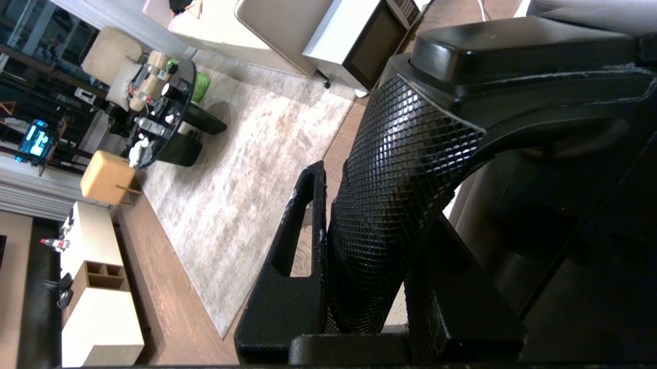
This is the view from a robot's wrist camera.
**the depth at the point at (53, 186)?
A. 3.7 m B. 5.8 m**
A

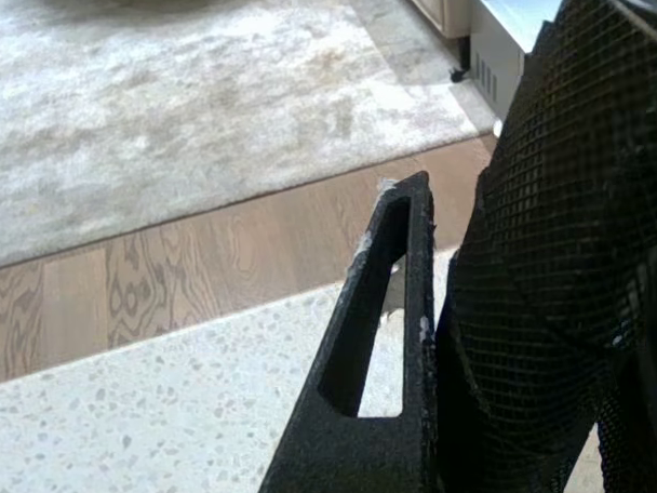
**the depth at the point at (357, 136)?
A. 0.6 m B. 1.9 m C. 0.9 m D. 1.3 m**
B

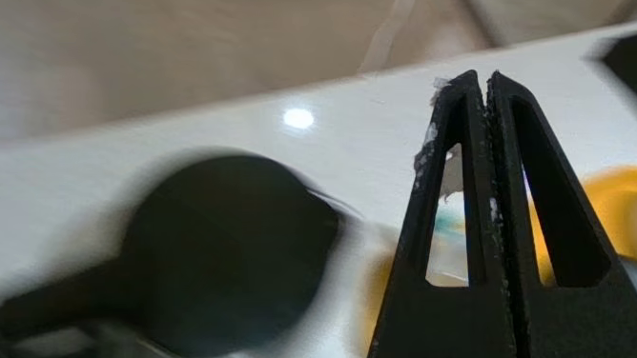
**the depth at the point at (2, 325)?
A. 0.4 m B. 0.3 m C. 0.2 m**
B

